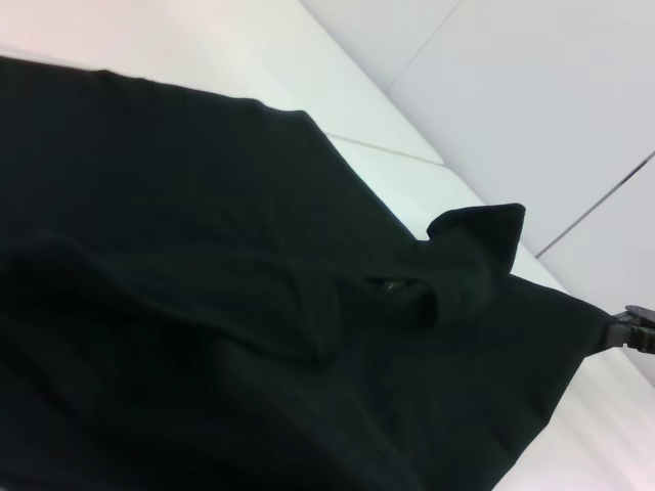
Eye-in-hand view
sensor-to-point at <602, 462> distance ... 56.2 centimeters.
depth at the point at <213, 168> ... 46.2 centimeters.
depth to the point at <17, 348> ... 25.6 centimeters.
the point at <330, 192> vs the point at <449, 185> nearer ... The point at <330, 192>.
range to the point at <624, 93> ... 90.3 centimeters.
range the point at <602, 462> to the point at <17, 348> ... 50.7 centimeters.
